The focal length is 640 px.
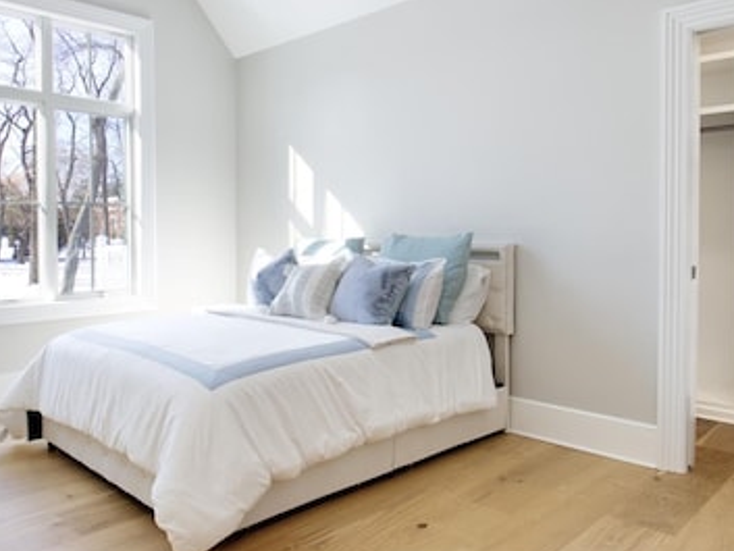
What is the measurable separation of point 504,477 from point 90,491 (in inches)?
68.1

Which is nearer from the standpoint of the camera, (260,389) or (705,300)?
(260,389)

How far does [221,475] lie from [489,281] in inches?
74.3

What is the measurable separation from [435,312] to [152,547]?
1.70 meters

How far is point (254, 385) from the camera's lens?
2.20 m

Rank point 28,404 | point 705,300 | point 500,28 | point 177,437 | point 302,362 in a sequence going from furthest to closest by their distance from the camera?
point 705,300 > point 500,28 > point 28,404 > point 302,362 > point 177,437

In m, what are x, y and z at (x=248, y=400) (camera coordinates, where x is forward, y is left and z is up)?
(2.15, 0.41, -0.42)

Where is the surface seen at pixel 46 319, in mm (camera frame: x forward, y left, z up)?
(3837, 2034, -278)

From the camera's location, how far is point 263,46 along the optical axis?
4671 mm

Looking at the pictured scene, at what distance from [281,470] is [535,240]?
188cm

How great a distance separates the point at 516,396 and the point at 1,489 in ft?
8.18

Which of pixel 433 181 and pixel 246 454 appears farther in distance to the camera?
pixel 433 181

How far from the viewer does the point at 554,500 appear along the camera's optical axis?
8.62ft

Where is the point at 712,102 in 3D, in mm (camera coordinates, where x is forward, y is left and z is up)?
(4123, -2064, 1053)

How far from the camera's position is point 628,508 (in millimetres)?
2578

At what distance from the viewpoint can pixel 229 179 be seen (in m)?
4.90

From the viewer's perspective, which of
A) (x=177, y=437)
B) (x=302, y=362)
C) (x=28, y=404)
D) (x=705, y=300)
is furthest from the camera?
(x=705, y=300)

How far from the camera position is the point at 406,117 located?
152 inches

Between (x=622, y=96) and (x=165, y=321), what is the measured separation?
2.40 m

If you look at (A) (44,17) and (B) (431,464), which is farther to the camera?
(A) (44,17)

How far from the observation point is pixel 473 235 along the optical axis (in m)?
3.55

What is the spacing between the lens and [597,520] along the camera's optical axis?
8.07 ft

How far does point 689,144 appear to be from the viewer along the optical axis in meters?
2.92
